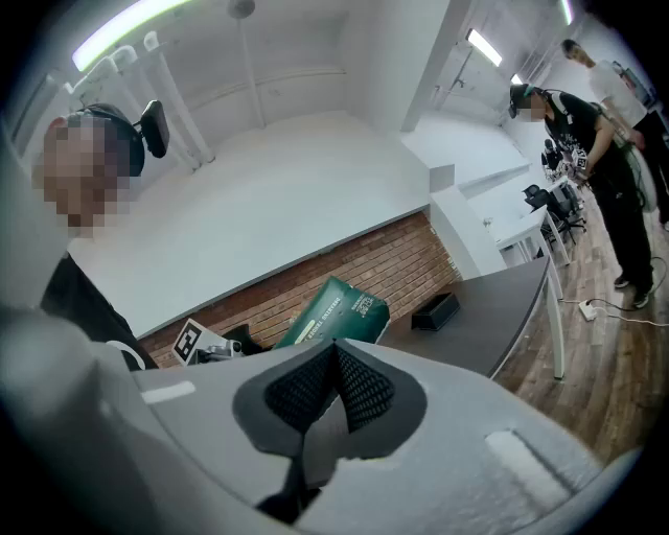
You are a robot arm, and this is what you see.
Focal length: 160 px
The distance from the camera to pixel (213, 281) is 87.9 centimeters.
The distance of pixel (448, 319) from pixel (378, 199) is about 93.6 centimeters.
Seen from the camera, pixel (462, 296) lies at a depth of 73.7 centimeters.
